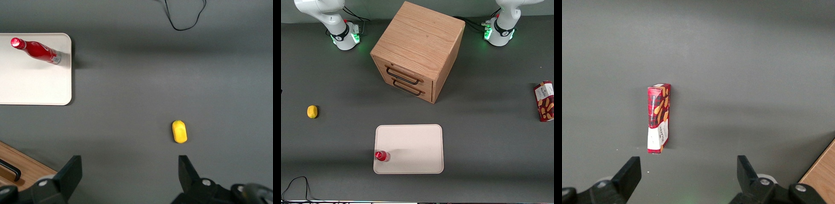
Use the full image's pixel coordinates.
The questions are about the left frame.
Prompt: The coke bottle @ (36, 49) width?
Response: roughly 4.9 centimeters

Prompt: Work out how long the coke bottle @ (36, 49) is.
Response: roughly 17.2 centimeters

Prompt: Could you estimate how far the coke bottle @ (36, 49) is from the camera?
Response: roughly 48.0 centimeters

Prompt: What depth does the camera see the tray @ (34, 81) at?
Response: roughly 61.8 centimeters

